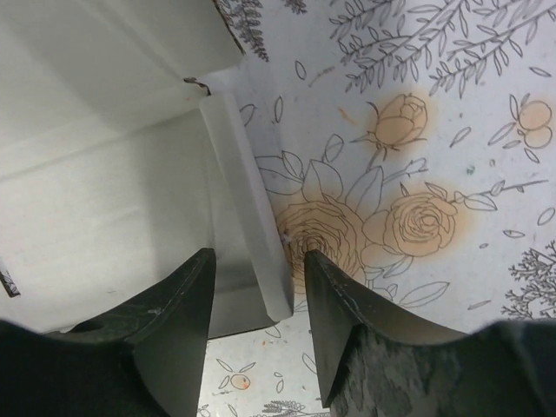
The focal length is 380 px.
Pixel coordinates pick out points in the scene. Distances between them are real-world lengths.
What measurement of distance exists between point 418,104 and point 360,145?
0.078 feet

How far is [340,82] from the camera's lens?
0.132 m

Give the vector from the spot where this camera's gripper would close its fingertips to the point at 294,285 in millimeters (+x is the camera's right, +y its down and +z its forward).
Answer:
(14, 12, 10)

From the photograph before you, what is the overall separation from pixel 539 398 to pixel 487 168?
12.4 centimetres

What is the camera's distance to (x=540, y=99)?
130mm

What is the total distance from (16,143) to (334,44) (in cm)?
12.8

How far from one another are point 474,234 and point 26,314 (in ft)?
0.647

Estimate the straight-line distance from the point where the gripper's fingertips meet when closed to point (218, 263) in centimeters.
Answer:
1.8

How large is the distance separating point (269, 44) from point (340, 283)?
3.30 inches

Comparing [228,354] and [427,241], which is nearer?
[427,241]

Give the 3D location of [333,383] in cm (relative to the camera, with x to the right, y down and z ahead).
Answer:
(1.3, 4.3, 9.1)

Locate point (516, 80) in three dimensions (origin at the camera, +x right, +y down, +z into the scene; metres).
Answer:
(0.080, -0.043, 0.128)

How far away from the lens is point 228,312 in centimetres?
16.1

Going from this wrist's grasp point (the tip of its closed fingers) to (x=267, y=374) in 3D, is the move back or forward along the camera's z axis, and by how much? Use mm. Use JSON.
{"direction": "forward", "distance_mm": 24}

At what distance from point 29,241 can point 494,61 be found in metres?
0.192

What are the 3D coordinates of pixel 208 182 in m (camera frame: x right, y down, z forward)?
(-0.027, -0.010, 0.144)

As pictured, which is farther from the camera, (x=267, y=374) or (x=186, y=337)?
(x=267, y=374)

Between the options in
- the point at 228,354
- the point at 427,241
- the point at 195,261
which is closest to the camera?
the point at 195,261

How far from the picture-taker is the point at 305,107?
13.6 cm

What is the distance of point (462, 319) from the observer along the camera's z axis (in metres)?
0.157

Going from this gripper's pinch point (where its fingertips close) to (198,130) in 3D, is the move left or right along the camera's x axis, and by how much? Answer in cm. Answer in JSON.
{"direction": "left", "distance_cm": 2.2}

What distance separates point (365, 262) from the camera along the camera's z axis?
0.500ft

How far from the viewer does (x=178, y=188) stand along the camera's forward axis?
145 mm

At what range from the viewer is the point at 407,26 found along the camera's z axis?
126mm

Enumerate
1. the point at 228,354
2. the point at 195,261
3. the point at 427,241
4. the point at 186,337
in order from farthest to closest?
1. the point at 228,354
2. the point at 427,241
3. the point at 195,261
4. the point at 186,337

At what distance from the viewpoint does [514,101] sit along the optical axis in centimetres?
13.0
